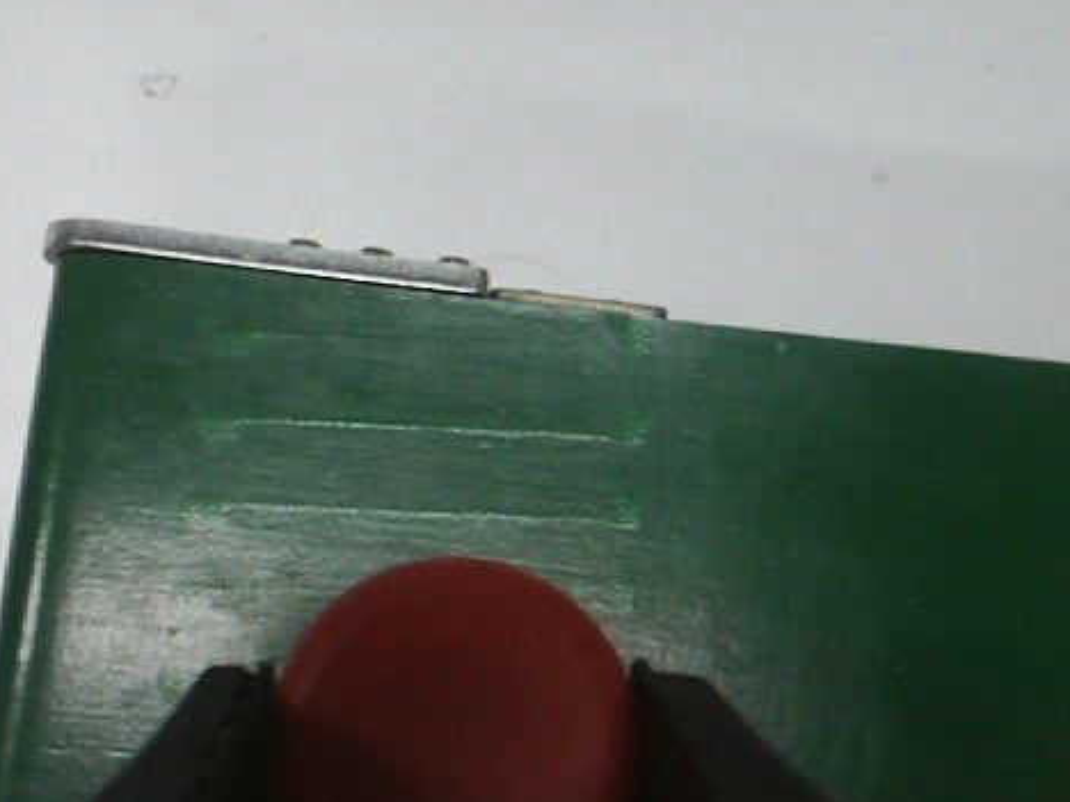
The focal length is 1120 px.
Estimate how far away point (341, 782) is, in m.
0.113
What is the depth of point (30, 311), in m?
0.271
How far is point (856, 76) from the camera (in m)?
0.294
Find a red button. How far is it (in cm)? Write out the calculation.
Location: (453, 739)
Edge pixels: (275, 757), (634, 757)
Apparent span = 634 - 275 = 359 px
Real span ~ 3.7 cm
Distance = focal length * real span / apparent span = 1120 * 3.7 / 359 = 11.5 cm
